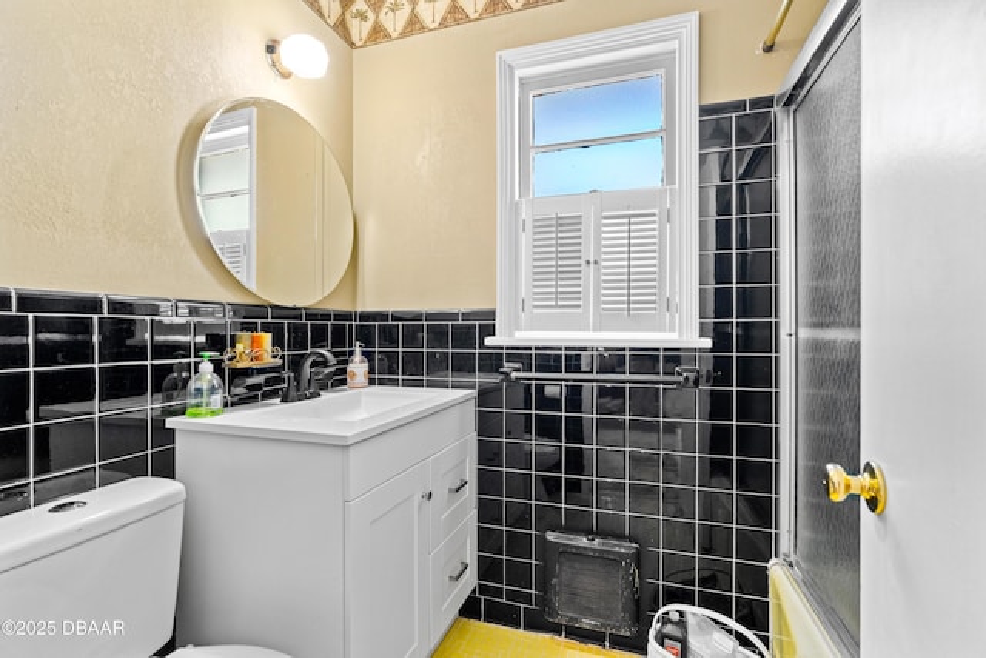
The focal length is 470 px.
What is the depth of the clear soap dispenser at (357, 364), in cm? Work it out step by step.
Edge pixels: (357, 341), (357, 388)
Actual size ≈ 19.4 cm
Size in pixels = 388 − 341 = 47 px
Depth = focal length × actual size ÷ size in pixels = 470 × 19.4 ÷ 47 = 194.0 cm
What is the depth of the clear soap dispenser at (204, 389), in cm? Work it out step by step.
Edge pixels: (205, 352), (204, 417)
Actual size ≈ 17.9 cm
Size in pixels = √((205 − 204)² + (417 − 352)²) = 65 px
Depth = focal length × actual size ÷ size in pixels = 470 × 17.9 ÷ 65 = 129.4 cm
